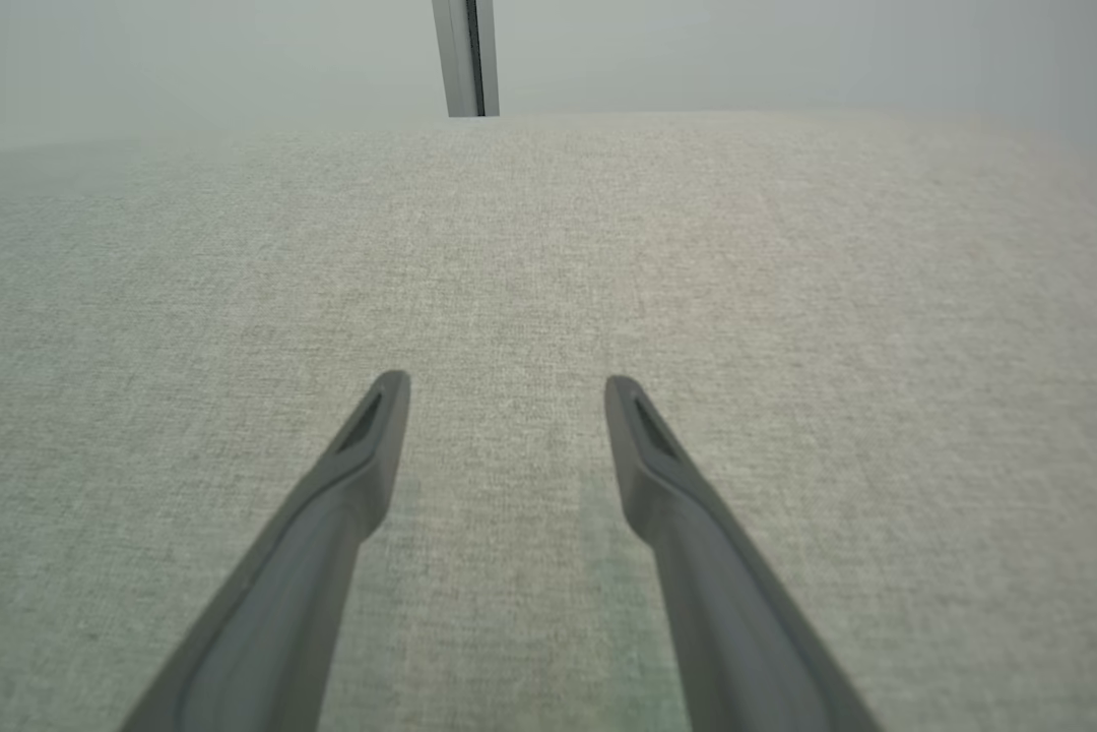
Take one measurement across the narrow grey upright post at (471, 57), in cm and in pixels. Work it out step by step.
Physical span ~ 6.3 cm
Endpoints: (440, 59), (495, 56)
Span in pixels = sqrt((495 - 440)**2 + (59 - 56)**2) = 55 px
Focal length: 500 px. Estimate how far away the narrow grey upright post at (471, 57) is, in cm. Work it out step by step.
Depth = focal length * physical span / span in pixels = 500 * 6.3 / 55 = 57.3 cm
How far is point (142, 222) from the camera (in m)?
0.231
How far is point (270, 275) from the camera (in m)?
0.192
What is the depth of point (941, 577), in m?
0.109
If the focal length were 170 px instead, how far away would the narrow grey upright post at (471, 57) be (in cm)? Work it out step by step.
Depth = focal length * physical span / span in pixels = 170 * 6.3 / 55 = 19.5 cm
